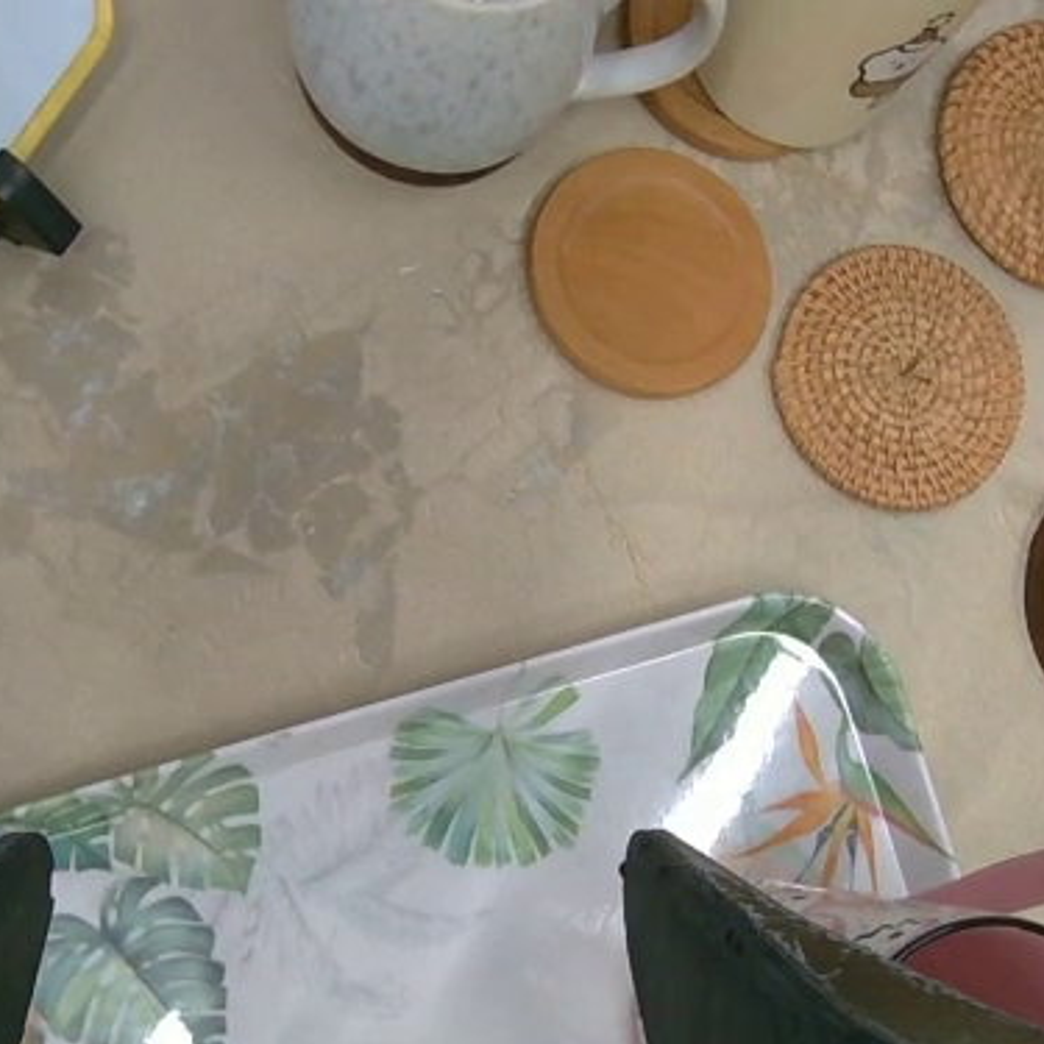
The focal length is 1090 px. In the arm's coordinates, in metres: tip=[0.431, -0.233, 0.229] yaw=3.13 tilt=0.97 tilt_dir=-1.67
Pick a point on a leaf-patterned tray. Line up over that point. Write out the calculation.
Leaf-patterned tray: at (341, 925)
Where the gripper would land: (286, 839)
Error right in the picture: about 0.017 m
Error up in the picture: about -0.028 m
Picture right, in the arm's axes = (cos(yaw), sin(yaw)) = (cos(3.13), sin(3.13)) = (-1.000, 0.012)
Picture up, in the arm's axes = (-sin(yaw), cos(yaw)) = (-0.012, -1.000)
Move = error right * picture right + error up * picture up = 0.017 * (-1.000, 0.012) + (-0.028) * (-0.012, -1.000) = (-0.017, 0.028) m
Goal = tip + move = (0.431, -0.233) + (-0.017, 0.028) = (0.414, -0.205) m
Distance to move = sqrt((-0.017)^2 + 0.028^2) = 0.033 m
Lined up before the move (within 0.02 m)? 0.033 >= 0.02, so no
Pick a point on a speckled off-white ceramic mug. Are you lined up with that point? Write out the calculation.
Speckled off-white ceramic mug: at (441, 84)
Where the gripper would land: (286, 839)
Error right in the picture: about 0.039 m
Error up in the picture: about 0.215 m
Picture right, in the arm's axes = (cos(yaw), sin(yaw)) = (cos(3.13), sin(3.13)) = (-1.000, 0.012)
Picture up, in the arm's axes = (-sin(yaw), cos(yaw)) = (-0.012, -1.000)
Move = error right * picture right + error up * picture up = 0.039 * (-1.000, 0.012) + 0.215 * (-0.012, -1.000) = (-0.042, -0.215) m
Goal = tip + move = (0.431, -0.233) + (-0.042, -0.215) = (0.389, -0.448) m
Distance to move = sqrt((-0.042)^2 + (-0.215)^2) = 0.219 m
Lined up (within 0.02 m)? 0.219 >= 0.02, so no
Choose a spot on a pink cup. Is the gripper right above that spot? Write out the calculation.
Pink cup: at (953, 934)
Where the gripper would land: (286, 839)
Error right in the picture: about 0.152 m
Error up in the picture: about -0.021 m
Picture right, in the arm's axes = (cos(yaw), sin(yaw)) = (cos(3.13), sin(3.13)) = (-1.000, 0.012)
Picture up, in the arm's axes = (-sin(yaw), cos(yaw)) = (-0.012, -1.000)
Move = error right * picture right + error up * picture up = 0.152 * (-1.000, 0.012) + (-0.021) * (-0.012, -1.000) = (-0.152, 0.023) m
Goal = tip + move = (0.431, -0.233) + (-0.152, 0.023) = (0.279, -0.210) m
Distance to move = sqrt((-0.152)^2 + 0.023^2) = 0.154 m
Lined up (within 0.02 m)? 0.154 >= 0.02, so no
